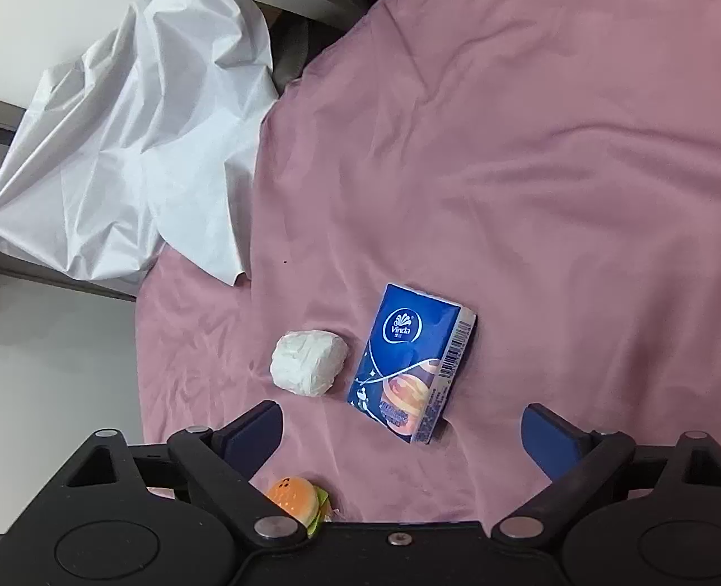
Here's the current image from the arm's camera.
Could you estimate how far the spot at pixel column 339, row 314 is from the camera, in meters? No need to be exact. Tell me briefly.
Around 0.27 metres.
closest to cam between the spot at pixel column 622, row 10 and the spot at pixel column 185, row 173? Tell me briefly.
The spot at pixel column 622, row 10, by the look of it.
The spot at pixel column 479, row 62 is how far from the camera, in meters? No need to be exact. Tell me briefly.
Approximately 0.23 metres.
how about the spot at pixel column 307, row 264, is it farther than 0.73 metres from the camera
No.
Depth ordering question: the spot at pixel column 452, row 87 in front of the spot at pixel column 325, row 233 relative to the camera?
Yes.
